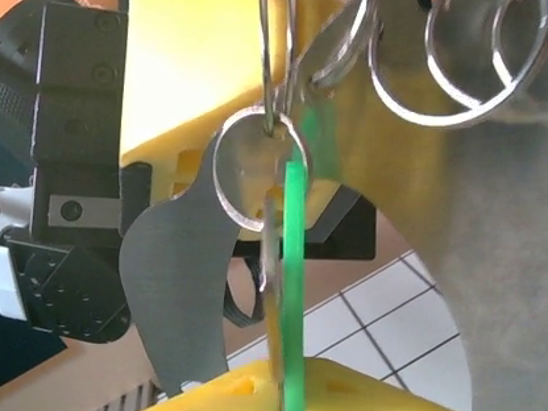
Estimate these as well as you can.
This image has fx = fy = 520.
what depth is the green key located at column 294, row 257 at
Roughly is fine.
Answer:
Depth: 0.07 m.
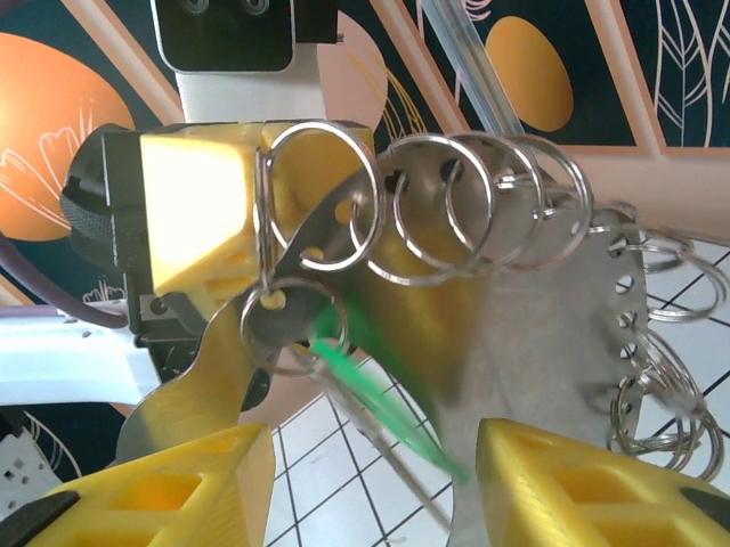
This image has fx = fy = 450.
what depth is the spot at column 87, row 504 at
Roughly is fine.
Answer:
Depth: 0.06 m.
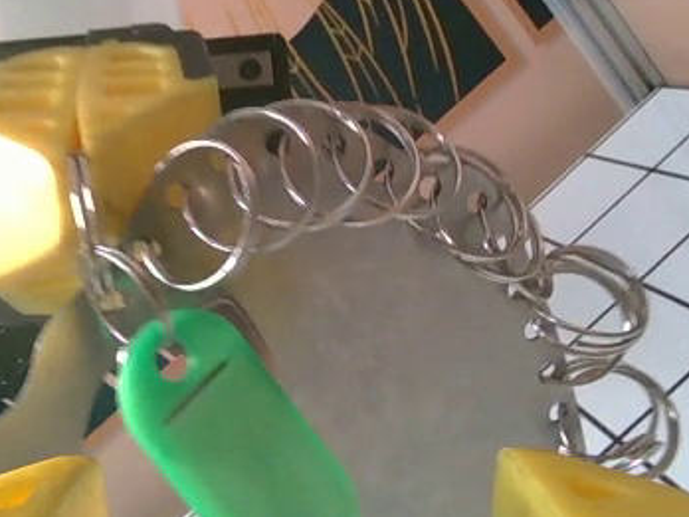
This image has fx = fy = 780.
what depth is the spot at column 173, row 258 at
Roughly is fine.
Answer:
Depth: 0.11 m.
